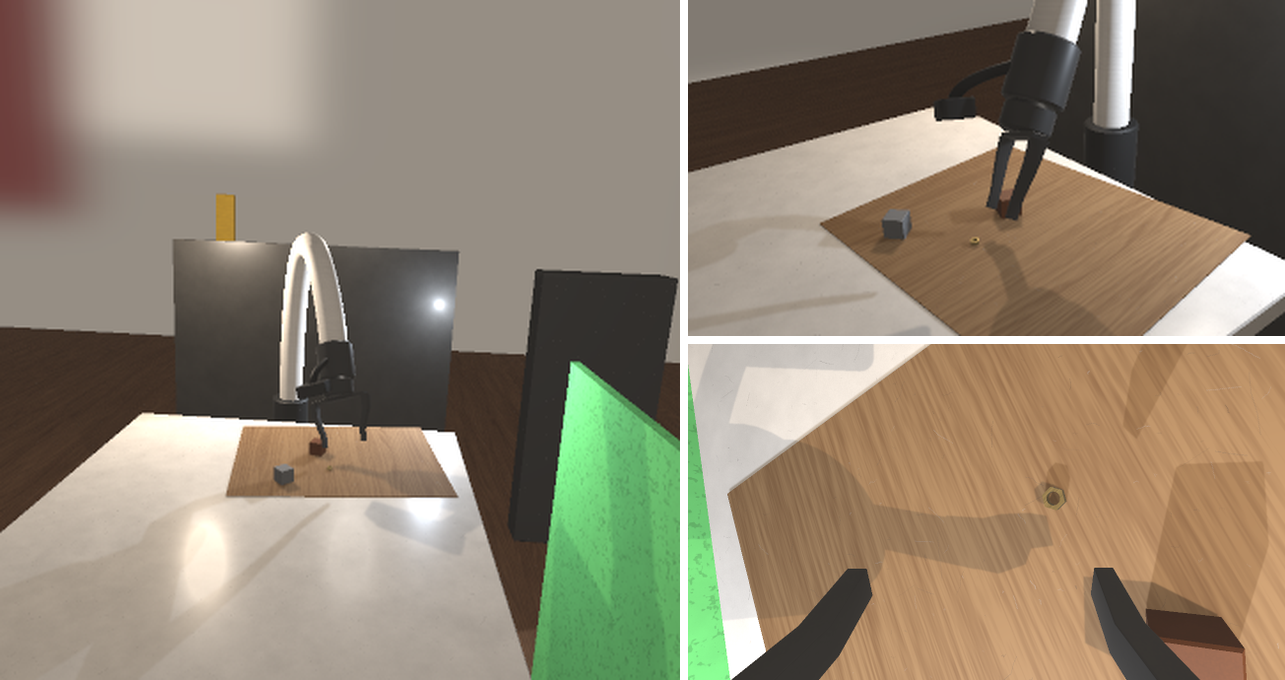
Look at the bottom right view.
Which side of the fingers is the nut located at [1048, 503] on, and how far over, in cm?
2.8cm to the right

How far forward, along the gripper's axis, is the nut located at [1048, 503] from the tips of the jaws, in cm?
approx. 4.1cm

